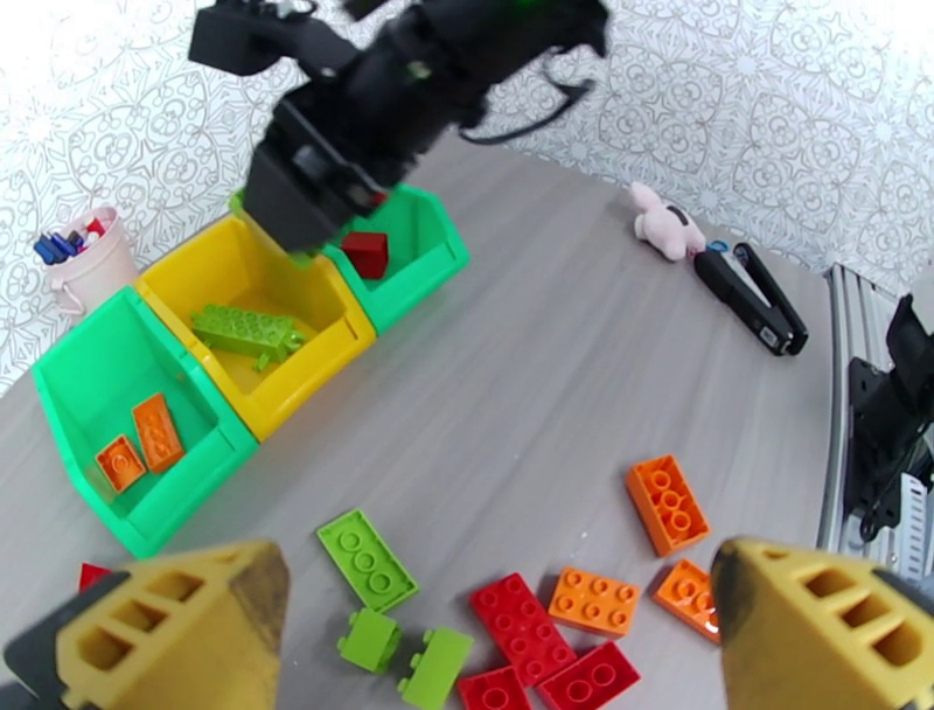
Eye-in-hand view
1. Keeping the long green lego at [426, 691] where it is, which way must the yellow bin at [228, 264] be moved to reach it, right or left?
right
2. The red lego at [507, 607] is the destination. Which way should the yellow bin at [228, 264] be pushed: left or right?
right
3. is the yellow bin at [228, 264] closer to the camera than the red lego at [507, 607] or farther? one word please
farther
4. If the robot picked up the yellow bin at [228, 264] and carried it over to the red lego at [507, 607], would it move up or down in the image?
down
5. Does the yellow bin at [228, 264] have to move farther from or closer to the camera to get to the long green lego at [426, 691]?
closer
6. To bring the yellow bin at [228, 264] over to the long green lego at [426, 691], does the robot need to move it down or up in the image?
down
